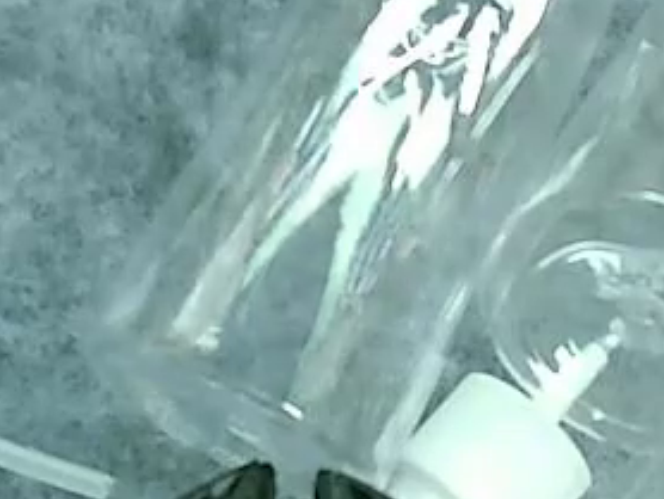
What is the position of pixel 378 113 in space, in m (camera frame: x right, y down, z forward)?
(0.007, -0.020, 0.160)

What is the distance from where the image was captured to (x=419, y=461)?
13.7cm

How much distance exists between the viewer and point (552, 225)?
16.1 cm

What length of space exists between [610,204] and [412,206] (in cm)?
3.4

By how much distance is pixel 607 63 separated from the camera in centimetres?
17.6

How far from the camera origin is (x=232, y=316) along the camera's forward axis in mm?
147

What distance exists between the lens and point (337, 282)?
0.150 meters

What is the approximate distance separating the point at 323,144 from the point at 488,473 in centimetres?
5.4

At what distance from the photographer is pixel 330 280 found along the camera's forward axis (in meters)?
0.150

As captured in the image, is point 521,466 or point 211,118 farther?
point 211,118

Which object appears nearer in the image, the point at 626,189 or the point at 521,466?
the point at 521,466

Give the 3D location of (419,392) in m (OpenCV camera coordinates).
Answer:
(0.012, 0.020, 0.148)

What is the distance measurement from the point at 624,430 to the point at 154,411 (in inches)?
2.63

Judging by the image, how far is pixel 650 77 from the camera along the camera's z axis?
176mm

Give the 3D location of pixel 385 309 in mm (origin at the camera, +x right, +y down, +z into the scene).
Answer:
(8, 8, 151)

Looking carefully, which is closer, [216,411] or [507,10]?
[216,411]

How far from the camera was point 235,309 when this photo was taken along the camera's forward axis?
5.79 inches

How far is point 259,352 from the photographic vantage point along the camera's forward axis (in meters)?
0.145

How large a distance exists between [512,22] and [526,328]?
50 mm

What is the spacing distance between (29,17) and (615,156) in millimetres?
90

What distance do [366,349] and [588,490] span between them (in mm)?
37
